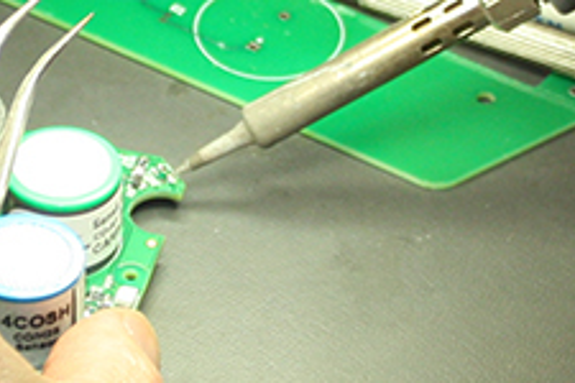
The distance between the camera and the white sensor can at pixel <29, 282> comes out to 21.6 centimeters.
